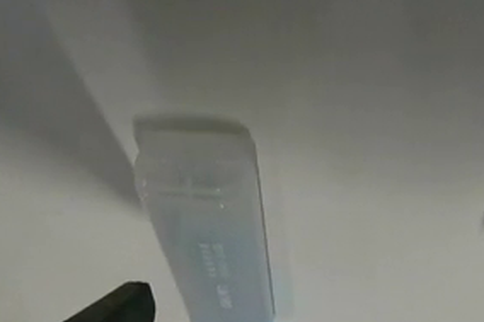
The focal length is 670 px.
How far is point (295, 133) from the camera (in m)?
0.13
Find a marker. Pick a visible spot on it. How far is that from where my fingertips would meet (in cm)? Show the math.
Where the fingertips would meet: pixel (321, 290), depth ≈ 14.9 cm
Marker: pixel (213, 268), depth ≈ 15.9 cm
Ahead = object depth - fingertip depth = 15.9 - 14.9 = 1.0 cm
Right of the fingertips ≈ -2.6 cm
Down from the fingertips ≈ -0.4 cm
Straight-line distance = √(ahead² + right² + down²) = √(1.0² + (-2.6)² + (-0.4)²) = 2.8 cm
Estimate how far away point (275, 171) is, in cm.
13.9
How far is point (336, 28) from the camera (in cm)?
10.1
